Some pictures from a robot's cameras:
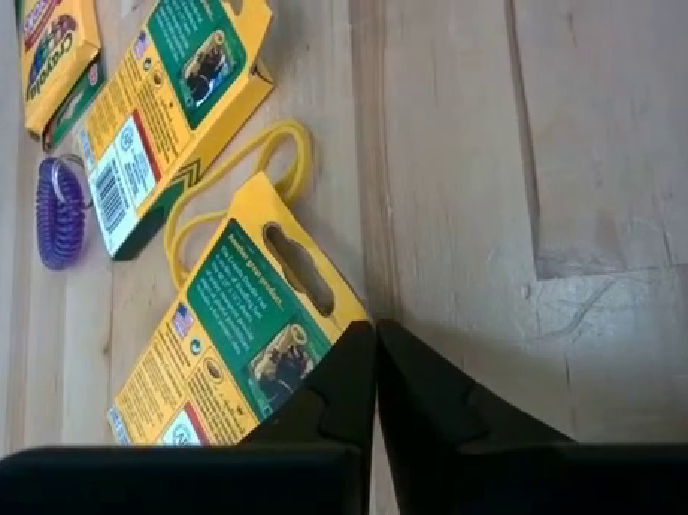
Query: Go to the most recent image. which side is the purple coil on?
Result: Left
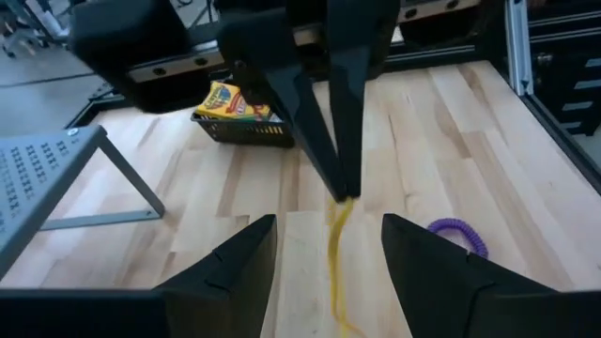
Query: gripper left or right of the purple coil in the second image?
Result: Left
